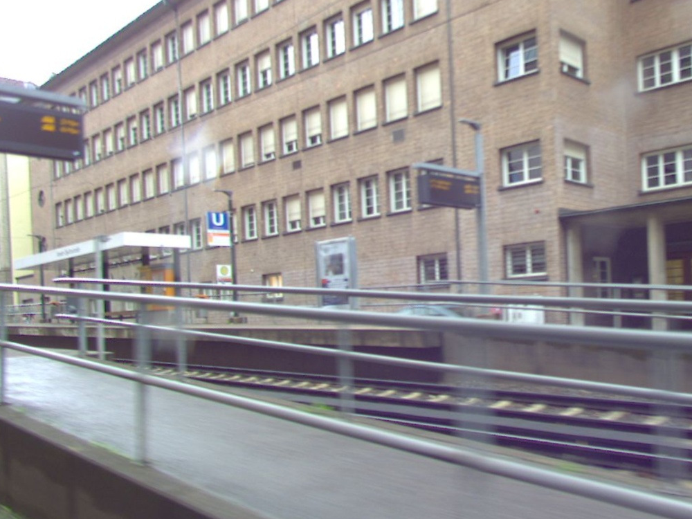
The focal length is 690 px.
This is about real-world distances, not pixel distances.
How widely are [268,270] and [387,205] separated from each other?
8202mm

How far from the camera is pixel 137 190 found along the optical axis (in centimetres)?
4367

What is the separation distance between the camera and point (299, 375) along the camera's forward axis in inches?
671

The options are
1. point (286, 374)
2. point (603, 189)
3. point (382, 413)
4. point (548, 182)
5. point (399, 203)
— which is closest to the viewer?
point (382, 413)

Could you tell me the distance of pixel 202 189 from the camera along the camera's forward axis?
37377 millimetres

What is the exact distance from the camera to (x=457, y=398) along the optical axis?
11.3 meters

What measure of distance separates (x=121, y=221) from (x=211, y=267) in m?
10.7

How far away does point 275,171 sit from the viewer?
1273 inches

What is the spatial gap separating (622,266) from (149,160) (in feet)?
93.1

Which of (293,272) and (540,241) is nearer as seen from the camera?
(540,241)

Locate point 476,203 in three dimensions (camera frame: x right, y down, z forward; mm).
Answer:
(2739, -1140, 14305)

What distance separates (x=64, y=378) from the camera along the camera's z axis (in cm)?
726

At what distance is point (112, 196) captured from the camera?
4632cm

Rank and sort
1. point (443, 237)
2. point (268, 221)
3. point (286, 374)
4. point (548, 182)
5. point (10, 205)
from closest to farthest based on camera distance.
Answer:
1. point (286, 374)
2. point (548, 182)
3. point (443, 237)
4. point (268, 221)
5. point (10, 205)

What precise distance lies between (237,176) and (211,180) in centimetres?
294

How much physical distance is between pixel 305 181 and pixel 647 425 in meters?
23.6

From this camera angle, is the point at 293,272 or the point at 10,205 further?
the point at 10,205

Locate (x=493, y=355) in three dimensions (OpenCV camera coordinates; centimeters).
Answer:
(267, 168, 1220)

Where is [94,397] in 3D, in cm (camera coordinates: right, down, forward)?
(-204, 112, 606)

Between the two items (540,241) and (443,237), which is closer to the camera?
(540,241)

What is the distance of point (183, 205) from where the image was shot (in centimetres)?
3897

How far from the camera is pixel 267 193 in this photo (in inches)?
1293

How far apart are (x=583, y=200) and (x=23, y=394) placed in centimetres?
1886
